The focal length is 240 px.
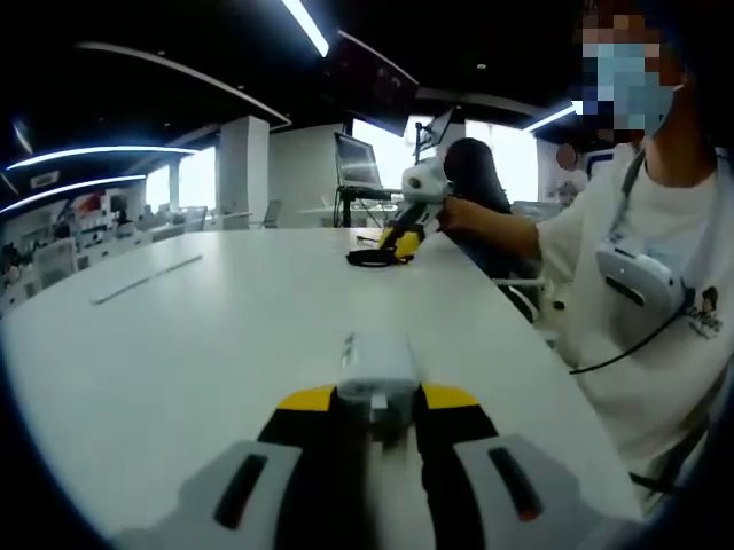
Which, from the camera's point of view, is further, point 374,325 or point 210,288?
point 210,288

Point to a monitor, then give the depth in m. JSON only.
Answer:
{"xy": [358, 163], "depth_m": 0.962}

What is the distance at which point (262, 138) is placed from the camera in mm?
3808

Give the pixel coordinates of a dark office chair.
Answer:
[476, 172]

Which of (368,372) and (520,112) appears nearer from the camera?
(368,372)

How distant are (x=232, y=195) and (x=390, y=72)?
12.928 ft

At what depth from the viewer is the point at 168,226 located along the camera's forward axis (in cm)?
208.8

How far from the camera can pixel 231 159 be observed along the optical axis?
3.525 metres

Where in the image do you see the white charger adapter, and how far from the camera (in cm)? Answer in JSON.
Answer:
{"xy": [375, 369], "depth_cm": 11.3}

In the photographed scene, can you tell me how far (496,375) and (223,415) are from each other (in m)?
0.168

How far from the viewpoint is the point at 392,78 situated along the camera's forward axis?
2.754 feet

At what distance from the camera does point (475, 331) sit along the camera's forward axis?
0.191 metres

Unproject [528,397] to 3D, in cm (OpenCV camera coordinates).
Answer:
(9.4, 7.3, 11.1)

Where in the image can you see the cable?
[373,259]

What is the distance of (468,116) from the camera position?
3.871 meters

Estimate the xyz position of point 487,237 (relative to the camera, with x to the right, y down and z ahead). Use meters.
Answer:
(0.243, -0.080, 0.468)

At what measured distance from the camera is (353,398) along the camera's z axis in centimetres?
10.6

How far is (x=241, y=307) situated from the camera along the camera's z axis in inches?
9.09

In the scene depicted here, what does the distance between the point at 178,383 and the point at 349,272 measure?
27.0 cm

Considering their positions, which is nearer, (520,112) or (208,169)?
(520,112)

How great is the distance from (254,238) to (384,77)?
886 millimetres
